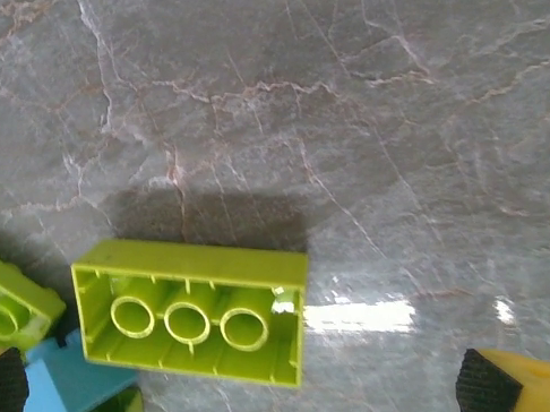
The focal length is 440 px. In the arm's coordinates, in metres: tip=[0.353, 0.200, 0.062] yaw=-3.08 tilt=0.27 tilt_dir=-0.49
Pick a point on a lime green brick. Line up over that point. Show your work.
Lime green brick: at (195, 325)
Going straight down, the gripper lands at: (262, 306)
Offset right in the image: about -0.020 m
Offset up in the image: about -0.010 m
Image right, in the arm's axes = (cos(yaw), sin(yaw)) = (cos(-3.08), sin(-3.08)) = (-0.998, -0.062)
Image up, in the arm's axes = (-sin(yaw), cos(yaw)) = (0.062, -0.998)
Move = offset right * image right + offset up * image up = -0.020 * (-0.998, -0.062) + (-0.010) * (0.062, -0.998) = (0.019, 0.011) m
Goal = tip + move = (0.353, 0.200) + (0.019, 0.011) = (0.372, 0.211) m
Distance to move = sqrt(0.019^2 + 0.011^2) = 0.022 m
Lined up to begin with (within 0.02 m)? 0.022 >= 0.02, so no
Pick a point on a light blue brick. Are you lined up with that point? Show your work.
Light blue brick: at (76, 382)
Going straight down, the gripper lands at: (262, 306)
Offset right in the image: about -0.055 m
Offset up in the image: about -0.029 m
Image right, in the arm's axes = (cos(yaw), sin(yaw)) = (cos(-3.08), sin(-3.08)) = (-0.998, -0.062)
Image up, in the arm's axes = (-sin(yaw), cos(yaw)) = (0.062, -0.998)
Move = offset right * image right + offset up * image up = -0.055 * (-0.998, -0.062) + (-0.029) * (0.062, -0.998) = (0.053, 0.032) m
Goal = tip + move = (0.353, 0.200) + (0.053, 0.032) = (0.406, 0.232) m
Distance to move = sqrt(0.053^2 + 0.032^2) = 0.062 m
Lined up (within 0.02 m)? 0.062 >= 0.02, so no
